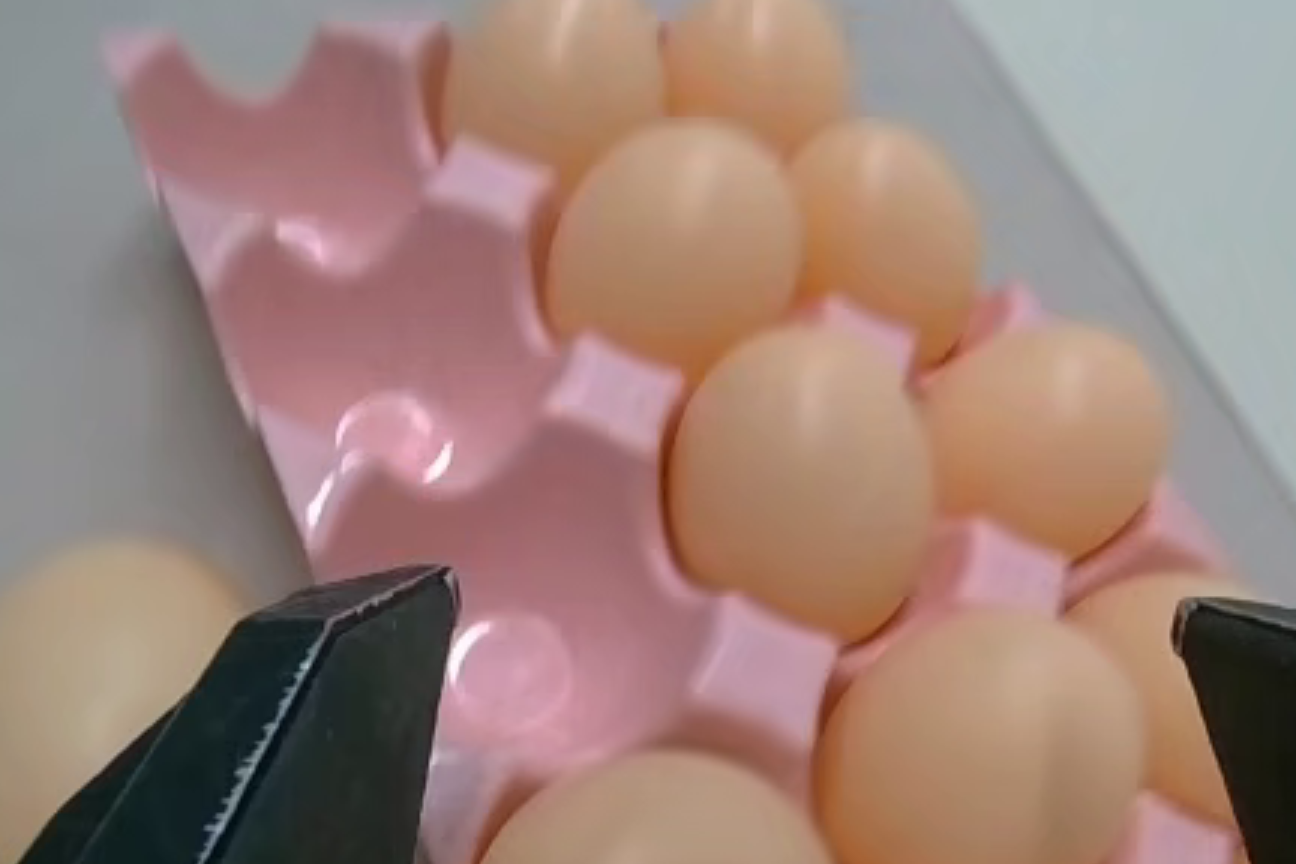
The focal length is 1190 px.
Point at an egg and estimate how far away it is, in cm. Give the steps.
Position in the image: (796, 466)
Edges: (757, 599), (862, 337)
Size in pixels = sqrt((862 - 757)**2 + (599 - 337)**2) = 282 px
True size ~ 4.1 cm
Distance from the camera = focal length * true size / size in pixels = 1190 * 4.1 / 282 = 17.3 cm
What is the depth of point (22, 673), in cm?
12.1
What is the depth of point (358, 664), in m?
0.076
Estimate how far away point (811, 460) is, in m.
0.160
